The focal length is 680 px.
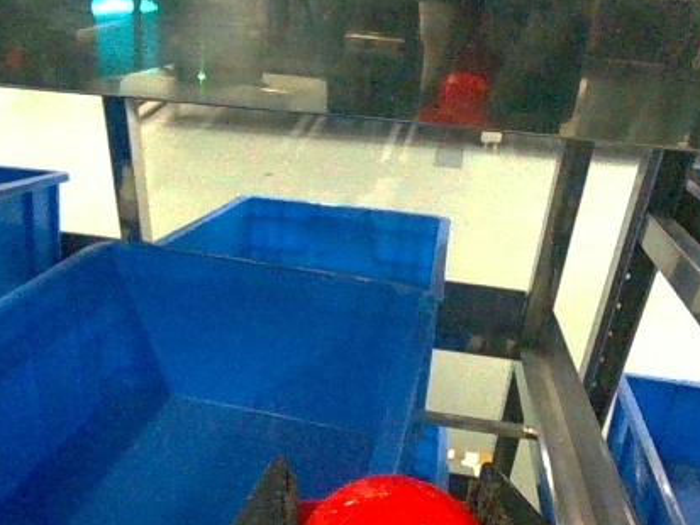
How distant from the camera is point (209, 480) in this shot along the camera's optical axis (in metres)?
0.585

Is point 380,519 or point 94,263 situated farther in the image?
point 94,263

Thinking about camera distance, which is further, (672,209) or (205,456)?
(672,209)

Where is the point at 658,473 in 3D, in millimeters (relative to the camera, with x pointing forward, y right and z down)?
(961, 438, 302)

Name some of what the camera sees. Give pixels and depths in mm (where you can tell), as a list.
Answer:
- shelf (582,295)
- large dark blue crate (107,415): 652 mm

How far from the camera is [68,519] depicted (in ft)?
1.711

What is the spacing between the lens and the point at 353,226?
3.493 feet

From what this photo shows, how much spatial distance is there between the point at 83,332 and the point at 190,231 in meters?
0.251

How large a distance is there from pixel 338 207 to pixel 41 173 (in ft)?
1.637

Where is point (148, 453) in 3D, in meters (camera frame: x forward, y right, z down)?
(0.611, -0.189, 0.178)

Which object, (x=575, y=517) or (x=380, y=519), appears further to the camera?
(x=575, y=517)

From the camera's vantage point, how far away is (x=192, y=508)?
1.807 feet

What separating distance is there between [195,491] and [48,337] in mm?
183

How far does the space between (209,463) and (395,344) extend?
0.204 metres

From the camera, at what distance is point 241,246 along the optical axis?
1029 millimetres

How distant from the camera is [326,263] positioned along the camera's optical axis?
1.072 m

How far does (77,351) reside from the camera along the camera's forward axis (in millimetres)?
611

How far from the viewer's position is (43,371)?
1.839 ft
